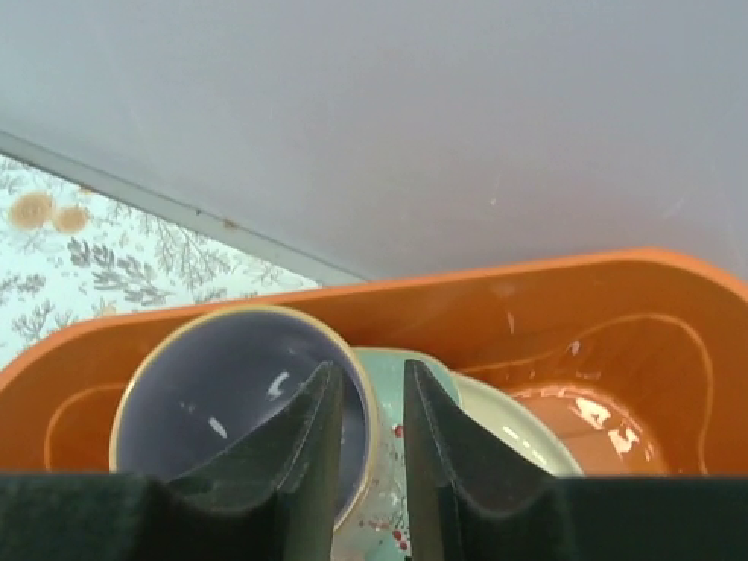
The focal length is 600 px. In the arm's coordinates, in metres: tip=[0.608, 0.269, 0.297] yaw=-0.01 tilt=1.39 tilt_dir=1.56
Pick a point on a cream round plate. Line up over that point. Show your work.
Cream round plate: pixel (493, 409)
Where the gripper would land: (378, 419)
Error right in the picture: about 0.055 m
Error up in the picture: about 0.047 m
Picture right, in the arm's axes = (cos(yaw), sin(yaw)) = (cos(-0.01), sin(-0.01)) = (1.000, -0.010)
Picture up, in the arm's axes = (-sin(yaw), cos(yaw)) = (0.010, 1.000)
Move = error right * picture right + error up * picture up = 0.055 * (1.000, -0.010) + 0.047 * (0.010, 1.000) = (0.055, 0.046) m
Target = tip + move = (0.608, 0.269) + (0.055, 0.046) = (0.663, 0.315) m
Length of the move = sqrt(0.055^2 + 0.046^2) = 0.072 m
Lined up before the move (within 0.02 m)? 0.072 >= 0.02, so no
